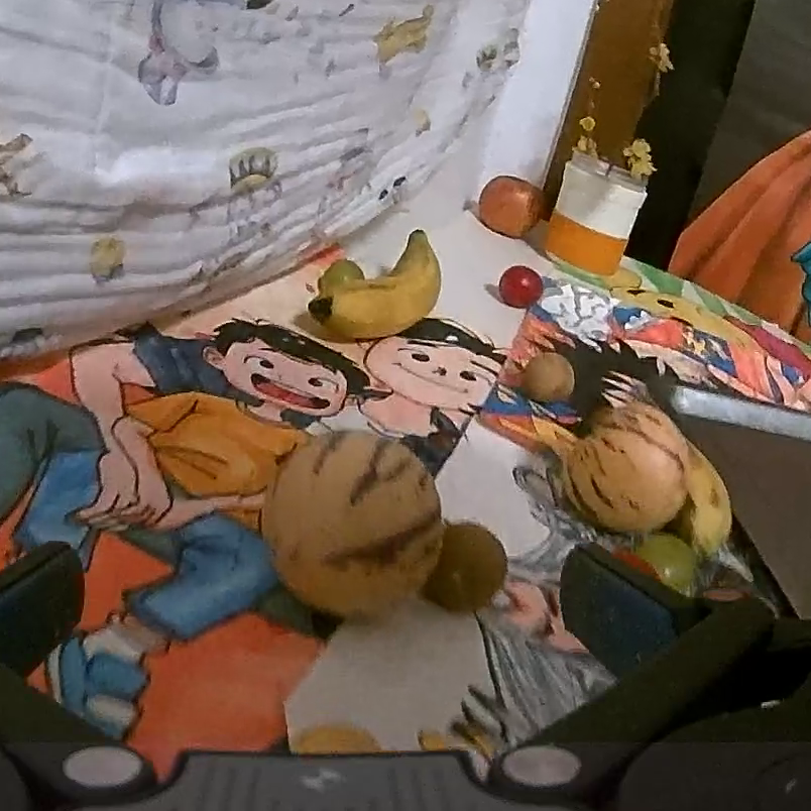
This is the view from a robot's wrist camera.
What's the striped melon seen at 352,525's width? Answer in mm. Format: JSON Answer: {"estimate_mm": 48}
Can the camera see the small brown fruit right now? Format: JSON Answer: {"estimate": true}
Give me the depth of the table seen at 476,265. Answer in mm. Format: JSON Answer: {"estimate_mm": 601}
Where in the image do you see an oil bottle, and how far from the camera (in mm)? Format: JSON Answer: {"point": null, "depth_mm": null}
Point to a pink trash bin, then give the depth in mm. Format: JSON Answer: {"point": null, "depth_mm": null}
